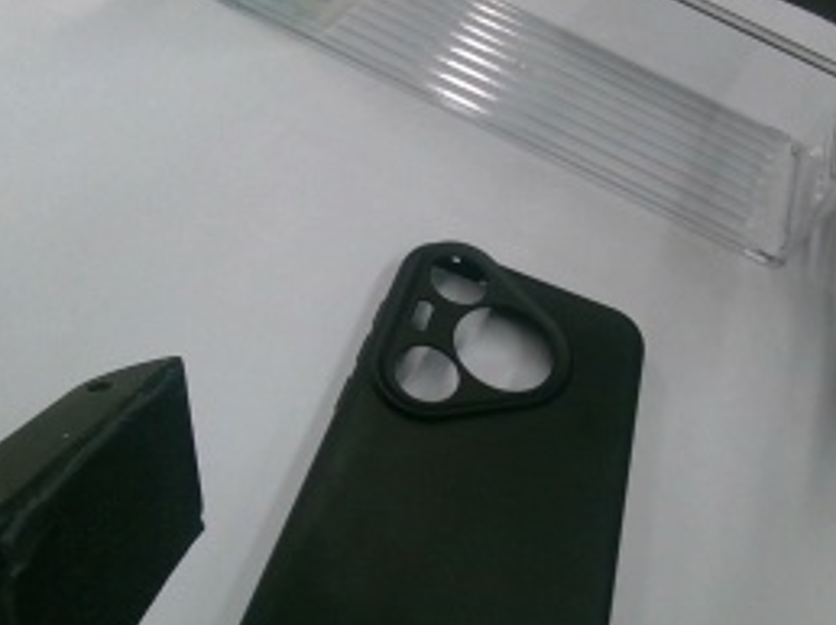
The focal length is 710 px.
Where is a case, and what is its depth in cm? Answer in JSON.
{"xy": [455, 519], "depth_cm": 16.5}
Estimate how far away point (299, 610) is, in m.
0.146
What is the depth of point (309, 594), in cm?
14.8
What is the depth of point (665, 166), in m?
0.280
